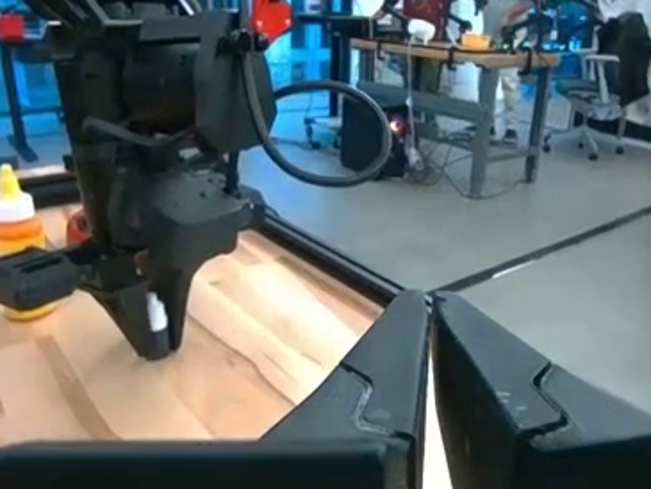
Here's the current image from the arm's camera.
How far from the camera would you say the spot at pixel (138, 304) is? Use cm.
approx. 39.8 cm

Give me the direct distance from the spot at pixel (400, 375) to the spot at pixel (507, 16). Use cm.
approx. 341.2 cm

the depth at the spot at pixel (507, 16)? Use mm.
approx. 3078 mm

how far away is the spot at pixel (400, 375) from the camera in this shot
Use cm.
approx. 7.2 cm

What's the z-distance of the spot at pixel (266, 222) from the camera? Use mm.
approx. 648 mm

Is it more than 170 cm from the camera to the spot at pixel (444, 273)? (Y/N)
Y

